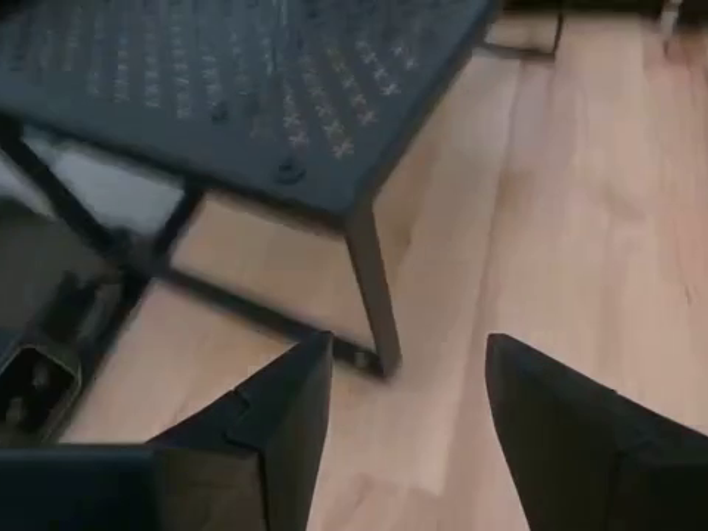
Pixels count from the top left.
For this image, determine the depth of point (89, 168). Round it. 15 inches.
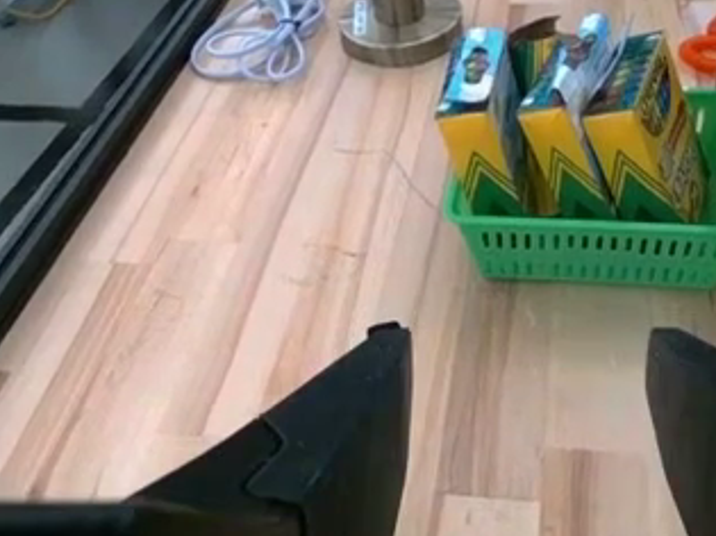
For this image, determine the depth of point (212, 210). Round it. 19 inches.
